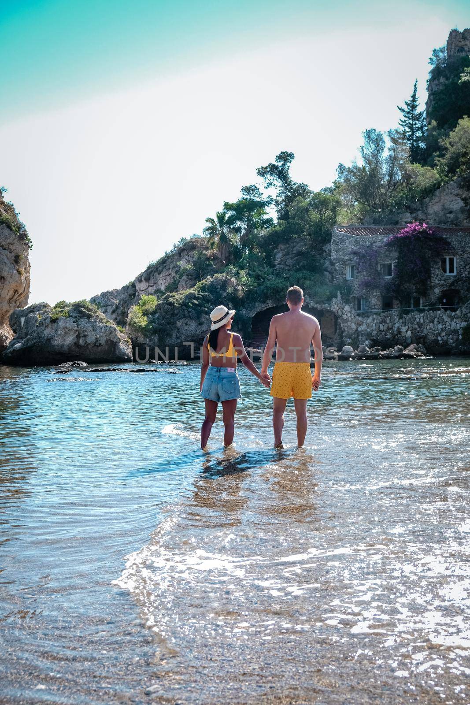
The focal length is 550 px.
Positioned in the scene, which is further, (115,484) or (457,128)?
(457,128)

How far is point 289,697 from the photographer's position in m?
2.00

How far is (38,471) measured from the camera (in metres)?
5.95

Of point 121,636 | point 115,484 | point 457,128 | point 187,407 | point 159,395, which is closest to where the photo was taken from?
point 121,636

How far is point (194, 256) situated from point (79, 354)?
23.8 metres

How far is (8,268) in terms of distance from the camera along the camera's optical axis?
29594 millimetres

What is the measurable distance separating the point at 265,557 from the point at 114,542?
3.50ft

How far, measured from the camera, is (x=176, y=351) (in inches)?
1521

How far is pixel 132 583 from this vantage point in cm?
298

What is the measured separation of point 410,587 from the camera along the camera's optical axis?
2814 millimetres

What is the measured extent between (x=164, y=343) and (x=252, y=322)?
8832mm

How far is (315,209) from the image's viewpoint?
153 ft

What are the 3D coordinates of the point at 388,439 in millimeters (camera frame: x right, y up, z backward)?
(2041, -1153, -7355)

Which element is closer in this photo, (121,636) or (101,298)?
(121,636)

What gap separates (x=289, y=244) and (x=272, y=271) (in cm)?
357

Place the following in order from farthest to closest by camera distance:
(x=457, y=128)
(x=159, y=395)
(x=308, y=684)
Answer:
(x=457, y=128)
(x=159, y=395)
(x=308, y=684)

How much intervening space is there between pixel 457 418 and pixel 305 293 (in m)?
32.0

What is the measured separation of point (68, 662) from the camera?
2240 mm

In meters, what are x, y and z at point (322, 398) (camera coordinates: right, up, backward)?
(2.06, -1.10, -13.08)

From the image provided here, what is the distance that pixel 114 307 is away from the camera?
61375 mm

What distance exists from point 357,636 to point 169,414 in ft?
29.2

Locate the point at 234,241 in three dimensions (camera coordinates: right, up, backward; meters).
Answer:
(-0.04, 10.09, -50.12)

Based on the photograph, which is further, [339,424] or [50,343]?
[50,343]
